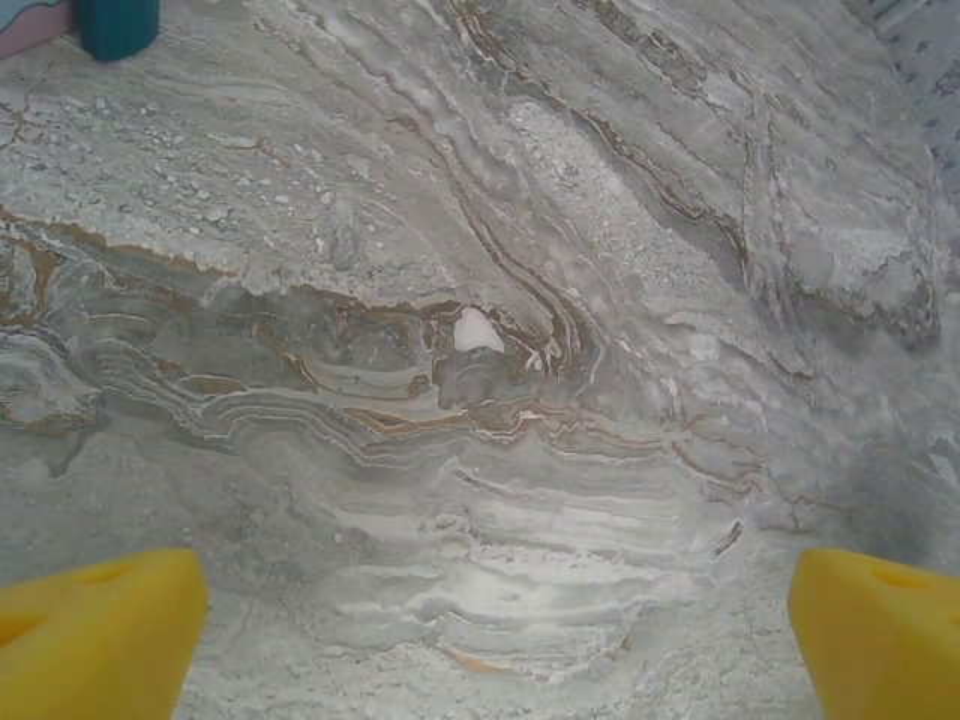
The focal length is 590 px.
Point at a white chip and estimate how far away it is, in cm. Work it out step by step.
Pixel: (477, 332)
Edge pixels: (478, 309), (478, 347)
Apparent size = 347 - 309 = 38 px
Physical size: about 1.5 cm
Distance = focal length * physical size / apparent size = 590 * 1.5 / 38 = 23.3 cm
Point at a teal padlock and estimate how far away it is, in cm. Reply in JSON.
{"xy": [119, 23], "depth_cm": 17.5}
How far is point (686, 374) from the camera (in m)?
0.283
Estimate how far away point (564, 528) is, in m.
0.218
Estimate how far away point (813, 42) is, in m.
0.523
